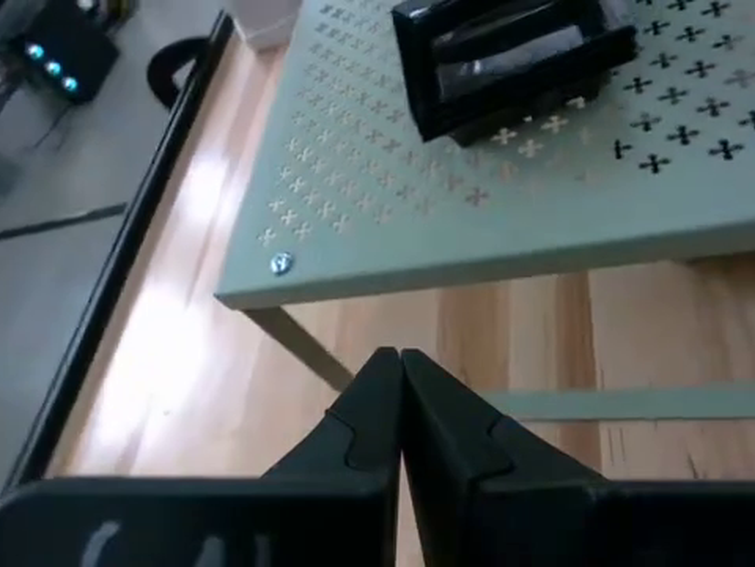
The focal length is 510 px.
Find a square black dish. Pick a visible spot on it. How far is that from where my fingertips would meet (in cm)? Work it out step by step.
Where the fingertips would meet: at (406, 377), depth ≈ 11.0 cm
Square black dish: at (504, 57), depth ≈ 18.6 cm
Ahead = object depth - fingertip depth = 18.6 - 11.0 = 7.6 cm
Right of the fingertips ≈ 4.3 cm
Down from the fingertips ≈ -10.4 cm
Total distance = √(ahead² + right² + down²) = √(7.6² + 4.3² + (-10.4)²) = 13.6 cm
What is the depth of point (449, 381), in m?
0.088
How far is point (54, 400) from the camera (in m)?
0.446
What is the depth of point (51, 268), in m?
2.503
